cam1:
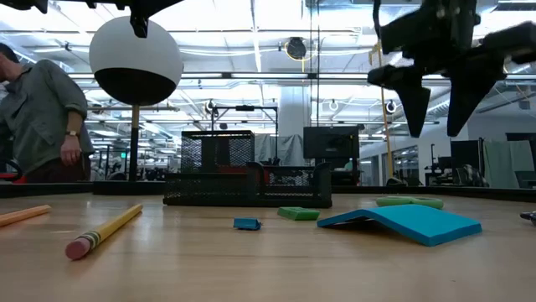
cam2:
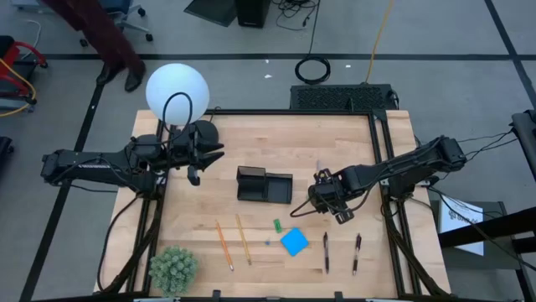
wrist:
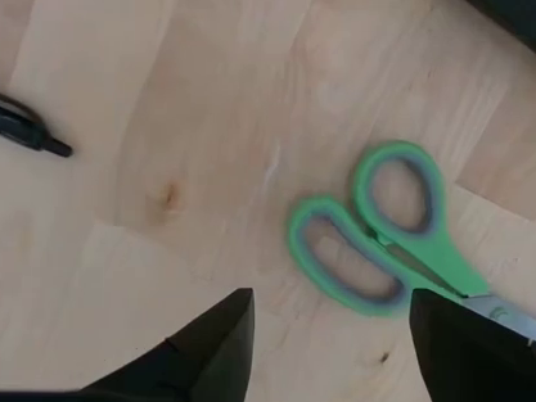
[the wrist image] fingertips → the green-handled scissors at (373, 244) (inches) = 3
